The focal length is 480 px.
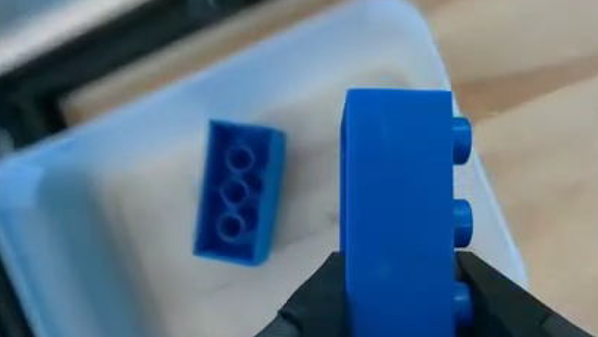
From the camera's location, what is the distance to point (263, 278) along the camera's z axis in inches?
9.68

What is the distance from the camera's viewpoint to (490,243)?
8.30 inches

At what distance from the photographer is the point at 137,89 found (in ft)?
0.860

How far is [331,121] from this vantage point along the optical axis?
0.238 metres

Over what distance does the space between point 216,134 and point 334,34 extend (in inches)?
2.80

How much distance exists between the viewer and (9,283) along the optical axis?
0.841ft

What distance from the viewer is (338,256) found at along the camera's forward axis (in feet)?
0.327

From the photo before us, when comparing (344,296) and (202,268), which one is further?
(202,268)

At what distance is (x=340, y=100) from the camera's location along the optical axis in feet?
0.777

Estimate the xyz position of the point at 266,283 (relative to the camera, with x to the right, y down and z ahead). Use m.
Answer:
(-0.016, 0.059, 0.245)

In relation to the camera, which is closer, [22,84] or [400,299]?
[400,299]

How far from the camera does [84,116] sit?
0.270 meters

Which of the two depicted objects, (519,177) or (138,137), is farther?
(138,137)

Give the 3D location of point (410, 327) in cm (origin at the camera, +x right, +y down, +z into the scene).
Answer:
(2.0, 2.8, 8.0)

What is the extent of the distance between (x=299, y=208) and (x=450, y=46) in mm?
108

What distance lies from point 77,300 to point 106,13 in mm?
143

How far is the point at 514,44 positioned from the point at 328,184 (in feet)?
0.365

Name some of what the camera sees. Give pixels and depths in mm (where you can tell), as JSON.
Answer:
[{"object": "clear tray", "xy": [63, 192]}, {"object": "blue block", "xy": [398, 250], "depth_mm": 83}]
